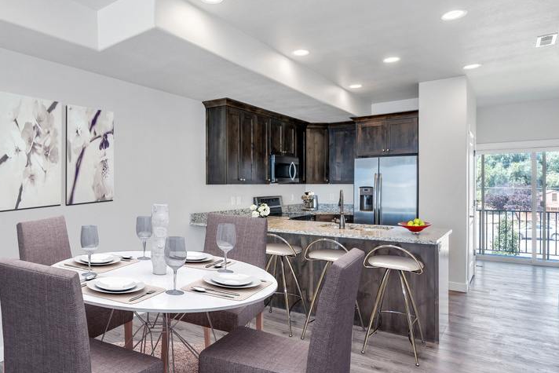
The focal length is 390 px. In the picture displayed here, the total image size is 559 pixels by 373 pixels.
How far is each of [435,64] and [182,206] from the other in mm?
3077

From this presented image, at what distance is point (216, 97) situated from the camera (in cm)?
436

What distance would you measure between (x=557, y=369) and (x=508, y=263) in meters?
4.24

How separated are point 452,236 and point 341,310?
3641mm

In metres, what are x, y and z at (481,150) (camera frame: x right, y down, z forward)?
(3.30, -0.58, 6.80)

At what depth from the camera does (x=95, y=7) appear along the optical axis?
2665mm

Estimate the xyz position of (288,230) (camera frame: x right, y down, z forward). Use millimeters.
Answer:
(71, 411, 3570)

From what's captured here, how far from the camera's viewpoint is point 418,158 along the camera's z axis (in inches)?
200

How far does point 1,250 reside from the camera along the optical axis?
2.61 meters

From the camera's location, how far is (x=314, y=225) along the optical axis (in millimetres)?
3917

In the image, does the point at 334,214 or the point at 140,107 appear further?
the point at 334,214

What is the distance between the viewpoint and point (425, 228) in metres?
3.63

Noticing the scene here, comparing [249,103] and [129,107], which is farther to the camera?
[249,103]

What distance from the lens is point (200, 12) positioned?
108 inches

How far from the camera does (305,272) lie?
3.73 m

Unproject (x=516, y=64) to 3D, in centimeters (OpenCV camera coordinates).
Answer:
(247, -127, 442)

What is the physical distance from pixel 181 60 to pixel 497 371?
10.4 feet

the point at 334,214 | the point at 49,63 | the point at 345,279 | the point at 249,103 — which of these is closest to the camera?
the point at 345,279

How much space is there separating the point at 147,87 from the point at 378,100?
3.55 metres

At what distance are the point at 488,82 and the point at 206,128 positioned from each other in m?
3.51

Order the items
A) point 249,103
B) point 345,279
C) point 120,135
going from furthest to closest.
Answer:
1. point 249,103
2. point 120,135
3. point 345,279

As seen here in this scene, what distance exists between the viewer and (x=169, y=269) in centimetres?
202
